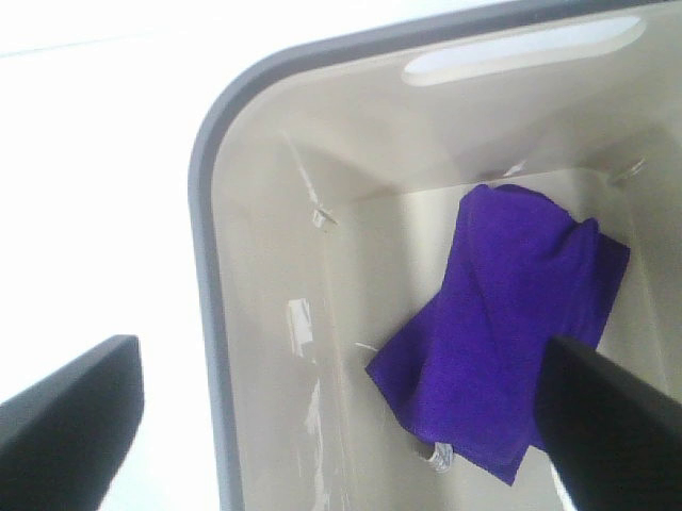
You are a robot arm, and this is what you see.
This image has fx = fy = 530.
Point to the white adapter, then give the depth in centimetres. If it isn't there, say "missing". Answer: missing
Point to a purple folded towel, then give the depth in centimetres. If it isn't there, say "missing". Answer: (501,320), 32.7 cm
